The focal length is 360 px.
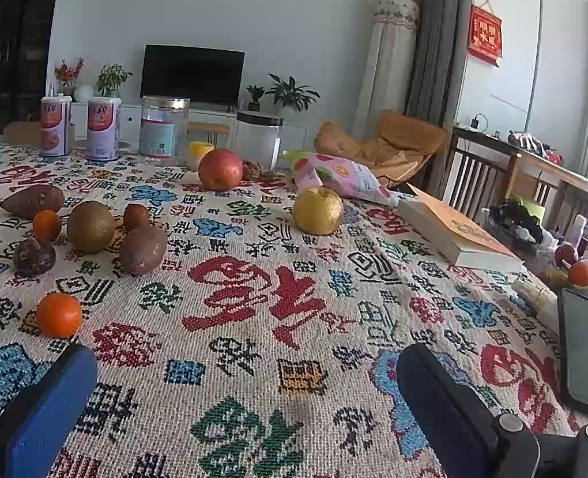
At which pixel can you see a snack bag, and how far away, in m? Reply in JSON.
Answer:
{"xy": [335, 173], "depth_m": 0.609}

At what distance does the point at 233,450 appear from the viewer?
0.523 ft

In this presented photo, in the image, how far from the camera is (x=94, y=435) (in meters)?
0.141

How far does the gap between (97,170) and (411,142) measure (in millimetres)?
2192

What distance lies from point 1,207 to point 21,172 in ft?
0.652

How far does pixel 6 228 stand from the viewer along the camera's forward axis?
11.76 inches

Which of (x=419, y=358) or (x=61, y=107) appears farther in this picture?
(x=61, y=107)

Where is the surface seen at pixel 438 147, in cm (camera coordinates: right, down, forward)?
(100.8, -62.3, 225.5)

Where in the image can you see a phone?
[587,352]

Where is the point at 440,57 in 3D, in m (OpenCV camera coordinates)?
(1.155, -1.359, 2.297)

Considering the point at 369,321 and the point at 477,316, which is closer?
the point at 369,321

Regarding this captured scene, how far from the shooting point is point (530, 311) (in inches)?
14.25

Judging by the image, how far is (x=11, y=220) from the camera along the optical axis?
316 mm

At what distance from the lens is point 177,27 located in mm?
2561

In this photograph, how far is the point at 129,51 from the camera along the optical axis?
101.28 inches

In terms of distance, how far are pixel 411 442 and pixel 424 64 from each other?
9.545 feet

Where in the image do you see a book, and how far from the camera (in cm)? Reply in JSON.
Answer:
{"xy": [453, 230], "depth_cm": 47.1}

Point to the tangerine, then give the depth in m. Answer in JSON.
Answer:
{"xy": [59, 315], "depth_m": 0.188}

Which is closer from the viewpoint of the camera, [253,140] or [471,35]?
[253,140]

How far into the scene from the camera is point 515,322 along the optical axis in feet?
1.107

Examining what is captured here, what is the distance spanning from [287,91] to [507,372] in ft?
9.563
